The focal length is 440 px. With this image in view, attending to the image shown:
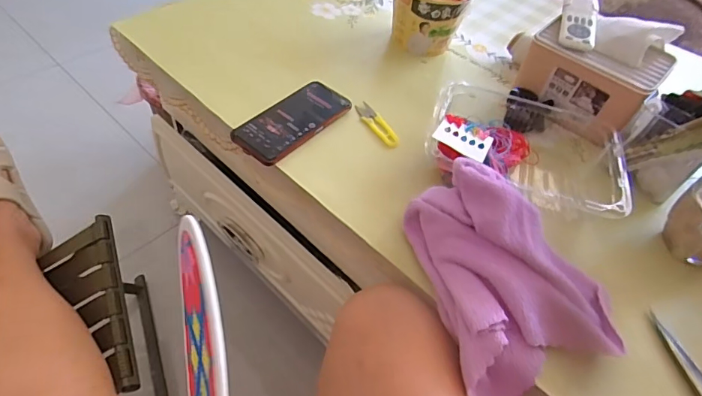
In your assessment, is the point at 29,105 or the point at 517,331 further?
the point at 29,105

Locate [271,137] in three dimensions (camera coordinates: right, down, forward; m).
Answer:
(-0.102, -0.077, 0.561)

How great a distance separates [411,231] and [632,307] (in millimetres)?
233

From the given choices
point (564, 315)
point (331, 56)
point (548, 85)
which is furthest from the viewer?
point (331, 56)

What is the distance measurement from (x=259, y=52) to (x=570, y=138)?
0.47 meters

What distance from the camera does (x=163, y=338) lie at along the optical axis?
1.04 m

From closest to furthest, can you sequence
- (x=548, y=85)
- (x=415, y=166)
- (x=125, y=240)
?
(x=415, y=166), (x=548, y=85), (x=125, y=240)

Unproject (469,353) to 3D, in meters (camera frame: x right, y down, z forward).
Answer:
(0.105, 0.138, 0.413)

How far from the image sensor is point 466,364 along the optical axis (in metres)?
0.41

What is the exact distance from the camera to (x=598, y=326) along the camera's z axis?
1.397 feet

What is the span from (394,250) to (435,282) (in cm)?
5.6

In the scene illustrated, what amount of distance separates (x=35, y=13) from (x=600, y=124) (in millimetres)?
1995

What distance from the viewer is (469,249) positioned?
0.44 m

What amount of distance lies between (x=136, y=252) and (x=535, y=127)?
2.864 feet

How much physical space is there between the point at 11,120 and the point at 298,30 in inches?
42.92

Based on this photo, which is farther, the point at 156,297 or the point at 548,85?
the point at 156,297

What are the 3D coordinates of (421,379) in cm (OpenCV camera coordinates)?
(6.2, 15.8, 40.4)

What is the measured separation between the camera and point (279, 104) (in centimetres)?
60.7

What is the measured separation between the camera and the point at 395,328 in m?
0.43

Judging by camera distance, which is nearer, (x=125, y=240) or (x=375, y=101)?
(x=375, y=101)

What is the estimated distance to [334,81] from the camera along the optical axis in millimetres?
658

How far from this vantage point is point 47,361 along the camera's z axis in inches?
20.28

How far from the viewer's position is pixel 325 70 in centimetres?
67.2
